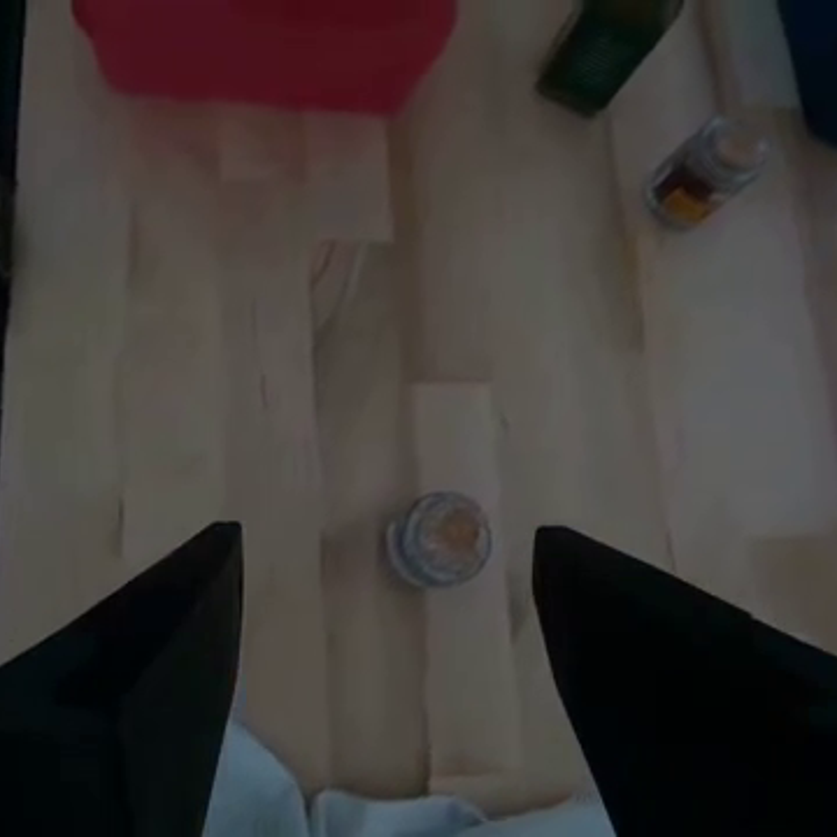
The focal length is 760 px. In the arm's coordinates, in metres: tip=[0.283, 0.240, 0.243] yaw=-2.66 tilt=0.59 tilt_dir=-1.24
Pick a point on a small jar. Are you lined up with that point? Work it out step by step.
Small jar: pixel (717, 163)
Where the gripper would land: (291, 581)
Offset right in the picture ≈ 0.215 m
Offset up in the picture ≈ 0.213 m
Picture right, in the arm's axes = (cos(yaw), sin(yaw)) = (cos(-2.66), sin(-2.66)) = (-0.886, -0.463)
Picture up, in the arm's axes = (-sin(yaw), cos(yaw)) = (0.463, -0.886)
Move = offset right × picture right + offset up × picture up = 0.215 × (-0.886, -0.463) + 0.213 × (0.463, -0.886) = (-0.092, -0.288) m
Goal = tip + move = (0.283, 0.240) + (-0.092, -0.288) = (0.191, -0.048) m
Distance to move = √((-0.092)² + (-0.288)²) = 0.302 m
Lined up (within 0.02 m)? 0.302 ≥ 0.02, so no
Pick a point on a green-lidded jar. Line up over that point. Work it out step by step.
Green-lidded jar: pixel (612, 36)
Where the gripper would land: (291, 581)
Offset right in the picture ≈ 0.159 m
Offset up in the picture ≈ 0.277 m
Picture right, in the arm's axes = (cos(yaw), sin(yaw)) = (cos(-2.66), sin(-2.66)) = (-0.886, -0.463)
Picture up, in the arm's axes = (-sin(yaw), cos(yaw)) = (0.463, -0.886)
Move = offset right × picture right + offset up × picture up = 0.159 × (-0.886, -0.463) + 0.277 × (0.463, -0.886) = (-0.013, -0.319) m
Goal = tip + move = (0.283, 0.240) + (-0.013, -0.319) = (0.270, -0.079) m
Distance to move = √((-0.013)² + (-0.319)²) = 0.319 m
Lined up to begin with (within 0.02 m)? 0.319 ≥ 0.02, so no
